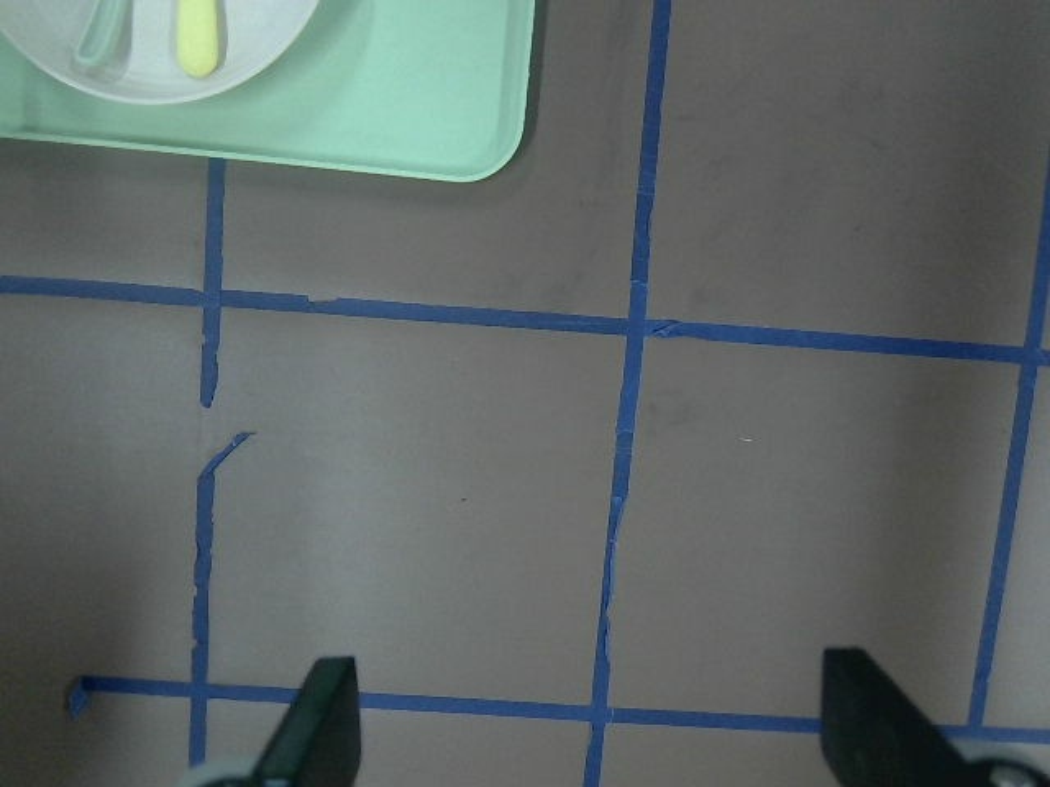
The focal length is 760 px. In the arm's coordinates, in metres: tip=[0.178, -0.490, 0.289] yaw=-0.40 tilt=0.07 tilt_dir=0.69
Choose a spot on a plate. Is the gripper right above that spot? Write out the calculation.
Plate: pixel (140, 72)
Spot straight below the gripper: (538, 471)
Gap right in the picture ≈ -0.216 m
Gap up in the picture ≈ 0.230 m
Picture right, in the arm's axes = (cos(yaw), sin(yaw)) = (cos(-0.40), sin(-0.40)) = (0.921, -0.389)
Picture up, in the arm's axes = (-sin(yaw), cos(yaw)) = (0.389, 0.921)
Move = gap right × picture right + gap up × picture up = -0.216 × (0.921, -0.389) + 0.230 × (0.389, 0.921) = (-0.109, 0.296) m
Target = tip + move = (0.178, -0.490) + (-0.109, 0.296) = (0.069, -0.194) m
Length of the move = √((-0.109)² + 0.296²) = 0.315 m
Lined up (within 0.02 m)? 0.315 ≥ 0.02, so no
